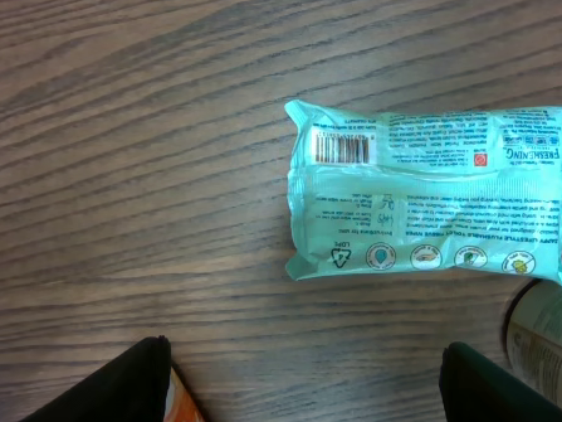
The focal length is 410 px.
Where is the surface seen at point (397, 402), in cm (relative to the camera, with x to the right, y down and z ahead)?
(6.0, 9.8, 20.5)

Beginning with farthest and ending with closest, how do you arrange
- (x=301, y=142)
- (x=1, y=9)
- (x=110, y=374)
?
(x=1, y=9) > (x=301, y=142) > (x=110, y=374)

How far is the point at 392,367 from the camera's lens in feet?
0.67

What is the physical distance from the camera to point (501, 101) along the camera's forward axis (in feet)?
0.60

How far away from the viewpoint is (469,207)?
16.5cm

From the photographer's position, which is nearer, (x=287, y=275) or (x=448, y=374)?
(x=448, y=374)

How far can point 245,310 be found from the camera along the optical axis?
0.690 ft

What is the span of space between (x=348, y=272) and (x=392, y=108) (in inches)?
3.14

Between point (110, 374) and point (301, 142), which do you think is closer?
point (110, 374)

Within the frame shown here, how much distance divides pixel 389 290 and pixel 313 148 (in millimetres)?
80

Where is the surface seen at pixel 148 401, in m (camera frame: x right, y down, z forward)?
(-0.027, 0.039, 0.086)

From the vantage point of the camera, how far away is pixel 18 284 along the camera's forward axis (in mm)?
225

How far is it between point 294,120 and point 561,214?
12.0 centimetres

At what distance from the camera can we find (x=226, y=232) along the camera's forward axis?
20.7 centimetres

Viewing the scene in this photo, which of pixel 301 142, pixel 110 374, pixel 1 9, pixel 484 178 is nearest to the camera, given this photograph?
pixel 110 374

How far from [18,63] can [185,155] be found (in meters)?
0.10

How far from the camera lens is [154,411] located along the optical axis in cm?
8.9

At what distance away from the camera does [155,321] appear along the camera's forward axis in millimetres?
217

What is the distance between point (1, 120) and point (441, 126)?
0.22 metres

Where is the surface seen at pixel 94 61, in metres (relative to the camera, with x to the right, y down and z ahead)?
(-0.092, -0.074, 0.207)

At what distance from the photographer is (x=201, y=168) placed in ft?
0.67

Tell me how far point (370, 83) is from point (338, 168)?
0.150 ft

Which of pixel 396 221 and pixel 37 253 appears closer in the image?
pixel 396 221
